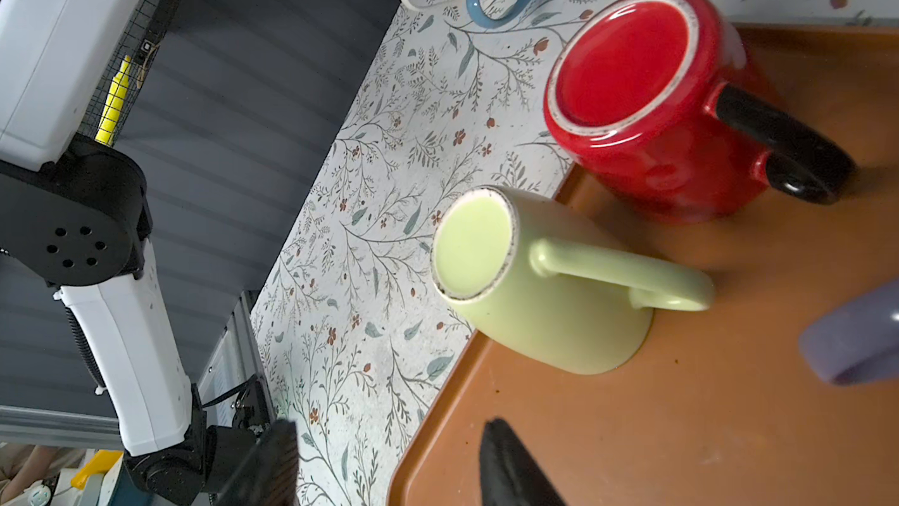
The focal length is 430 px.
Question: Is the orange tray at pixel (730, 472)'s pixel x-coordinate less than half the image width?
Answer: no

Question: To blur out the part of the orange tray at pixel (730, 472) for privacy, which half of the image should I blur, right or left?
Answer: right

